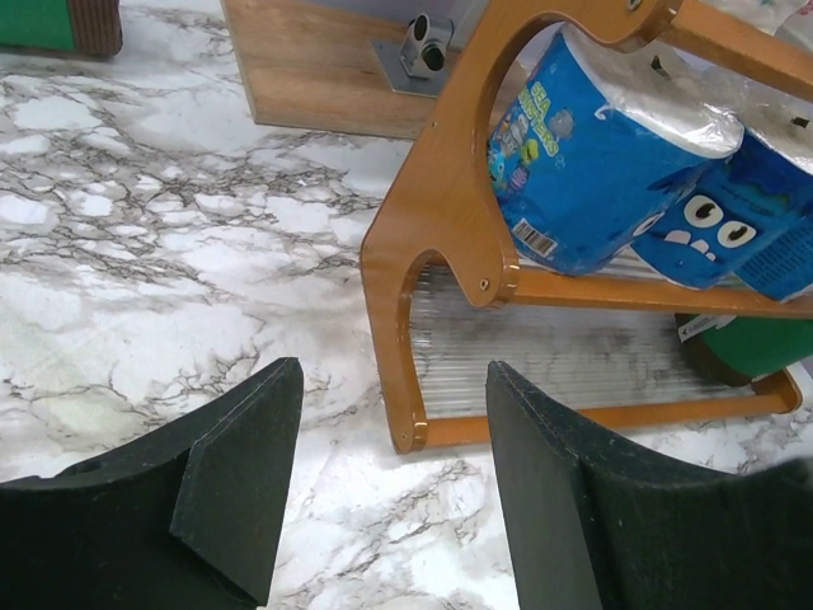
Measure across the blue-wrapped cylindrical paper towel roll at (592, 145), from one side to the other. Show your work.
True size ≈ 9.9 cm
Edges: (530, 76), (655, 216)
Apparent size = sqrt((655 - 530)^2 + (216 - 76)^2) = 188 px
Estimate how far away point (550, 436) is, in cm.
8.7
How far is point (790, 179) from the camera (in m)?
0.271
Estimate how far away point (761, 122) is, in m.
0.275
